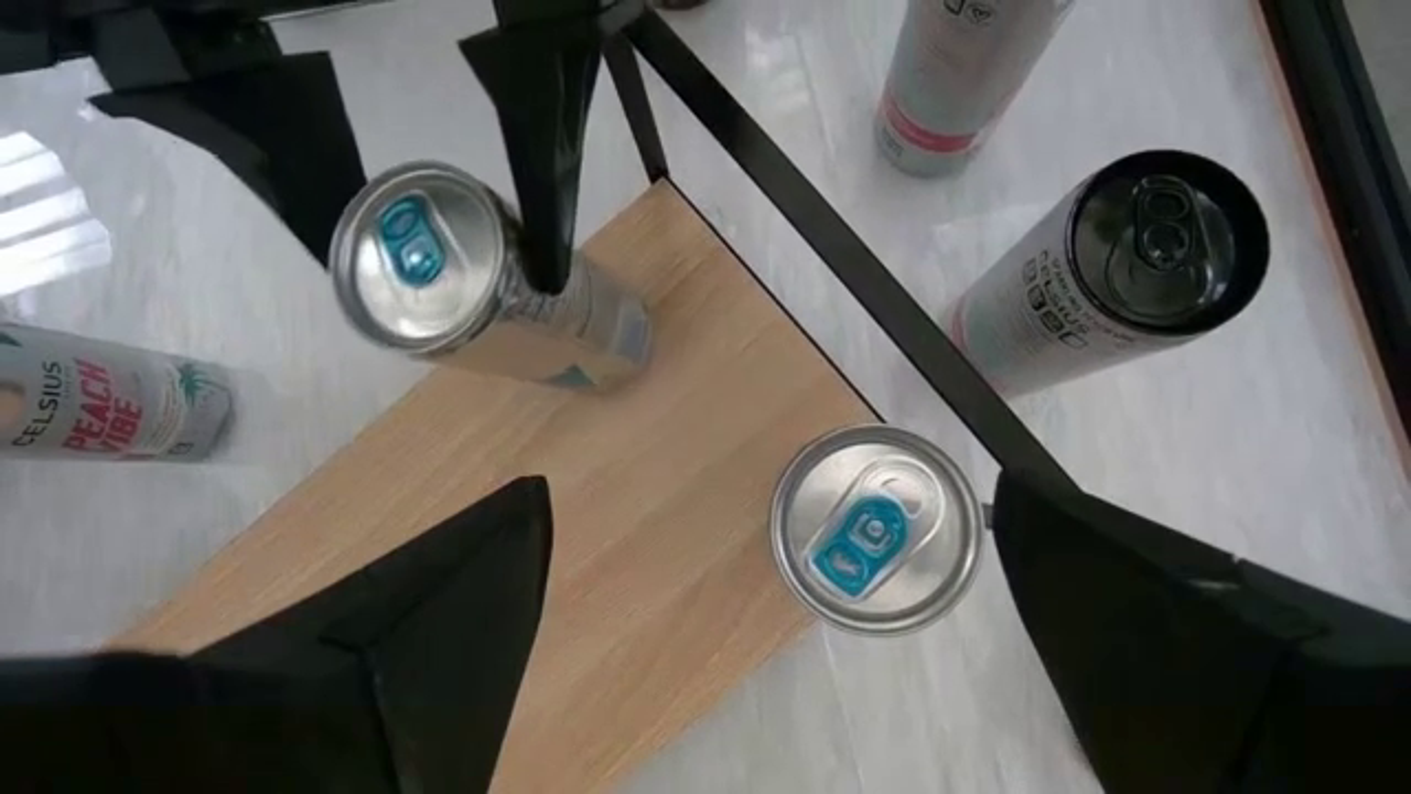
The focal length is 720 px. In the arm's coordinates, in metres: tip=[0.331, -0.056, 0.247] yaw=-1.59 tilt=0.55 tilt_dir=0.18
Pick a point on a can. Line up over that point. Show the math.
Can: at (874, 514)
Going straight down, the gripper lands at: (779, 524)
Gap right in the image ≈ 0.023 m
Gap up in the image ≈ 0.002 m
Image right, in the arm's axes = (cos(yaw), sin(yaw)) = (cos(-1.59), sin(-1.59)) = (-0.019, -1.000)
Image up, in the arm's axes = (-sin(yaw), cos(yaw)) = (1.000, -0.019)
Move = gap right * image right + gap up * image up = 0.023 * (-0.019, -1.000) + 0.002 * (1.000, -0.019) = (0.002, -0.023) m
Goal = tip + move = (0.331, -0.056) + (0.002, -0.023) = (0.333, -0.079) m
Distance to move = sqrt(0.002^2 + (-0.023)^2) = 0.023 m
Already lined up (within 0.02 m)? 0.023 >= 0.02, so no
